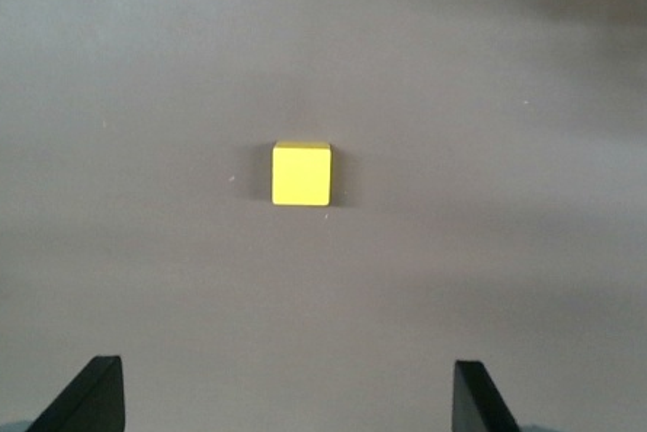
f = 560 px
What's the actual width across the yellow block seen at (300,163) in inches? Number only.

2.0

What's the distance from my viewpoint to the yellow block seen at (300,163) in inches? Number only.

19.1

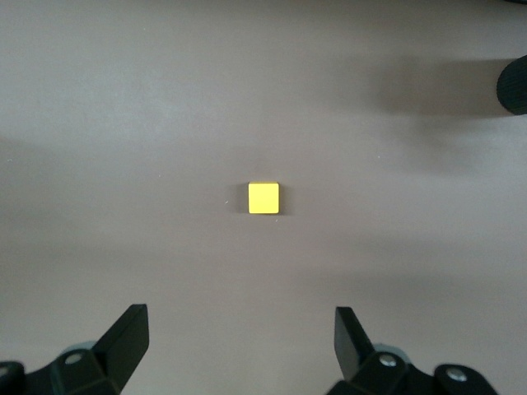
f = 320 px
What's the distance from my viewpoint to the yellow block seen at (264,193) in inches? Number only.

20.9

